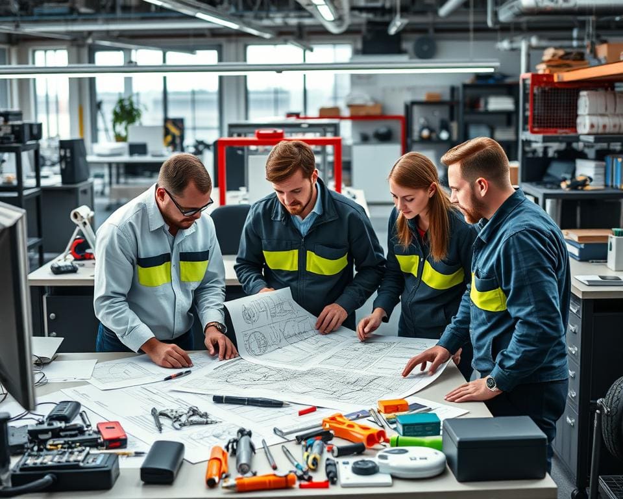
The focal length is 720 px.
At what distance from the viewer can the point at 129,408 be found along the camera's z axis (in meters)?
1.76

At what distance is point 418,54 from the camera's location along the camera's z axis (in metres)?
11.2

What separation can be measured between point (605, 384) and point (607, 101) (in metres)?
1.79

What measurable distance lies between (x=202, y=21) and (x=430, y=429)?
900 centimetres

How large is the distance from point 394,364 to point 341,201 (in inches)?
25.7

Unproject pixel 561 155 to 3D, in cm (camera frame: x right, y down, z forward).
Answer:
(151, -56, 434)

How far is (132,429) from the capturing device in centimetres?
163

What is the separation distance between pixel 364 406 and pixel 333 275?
2.54 feet

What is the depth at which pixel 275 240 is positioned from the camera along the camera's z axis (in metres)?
2.46

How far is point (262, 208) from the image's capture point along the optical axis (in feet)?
8.15

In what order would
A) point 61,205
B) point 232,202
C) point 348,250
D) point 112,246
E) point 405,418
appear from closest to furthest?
1. point 405,418
2. point 112,246
3. point 348,250
4. point 232,202
5. point 61,205

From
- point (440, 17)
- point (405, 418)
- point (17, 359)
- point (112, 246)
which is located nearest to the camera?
point (17, 359)

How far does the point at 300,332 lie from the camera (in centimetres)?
229

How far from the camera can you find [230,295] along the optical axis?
3.40 meters

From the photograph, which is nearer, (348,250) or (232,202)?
(348,250)

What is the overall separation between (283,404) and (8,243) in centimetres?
77

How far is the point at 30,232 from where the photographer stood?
684 cm

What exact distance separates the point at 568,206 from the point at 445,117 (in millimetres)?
7503

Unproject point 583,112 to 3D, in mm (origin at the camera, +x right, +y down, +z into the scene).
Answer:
(1512, -761, 4012)

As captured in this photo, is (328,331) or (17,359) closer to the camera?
(17,359)

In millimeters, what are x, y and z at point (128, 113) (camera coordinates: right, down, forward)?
(-2867, -2126, 11266)

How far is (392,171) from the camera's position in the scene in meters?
2.25

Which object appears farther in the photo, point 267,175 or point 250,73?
point 250,73
